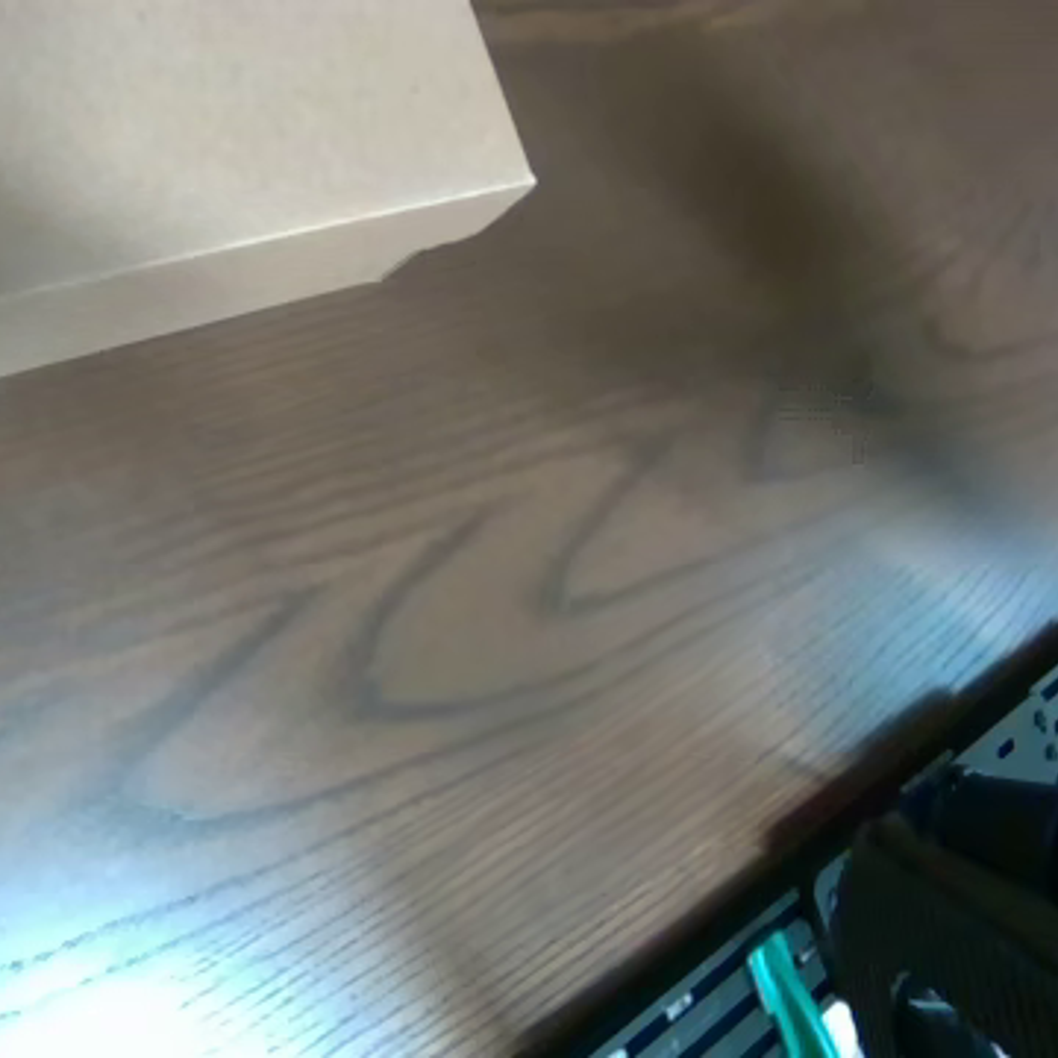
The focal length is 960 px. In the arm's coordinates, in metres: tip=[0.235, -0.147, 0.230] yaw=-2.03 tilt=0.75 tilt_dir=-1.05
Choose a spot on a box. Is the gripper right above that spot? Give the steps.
Box: pixel (66, 174)
Spot straight below the gripper: (39, 729)
Offset right in the image ≈ -0.016 m, ignoring height (the point only appears right of the landing spot because of the viewpoint)
Offset up in the image ≈ 0.134 m
Image right, in the arm's axes = (cos(yaw), sin(yaw)) = (cos(-2.03), sin(-2.03)) = (-0.443, -0.896)
Image up, in the arm's axes = (-sin(yaw), cos(yaw)) = (0.896, -0.443)
Move = offset right × image right + offset up × image up = -0.016 × (-0.443, -0.896) + 0.134 × (0.896, -0.443) = (0.127, -0.045) m
Target = tip + move = (0.235, -0.147) + (0.127, -0.045) = (0.362, -0.192) m
Length of the move = √(0.127² + (-0.045)²) = 0.135 m
Lined up (within 0.02 m)? 0.135 ≥ 0.02, so no
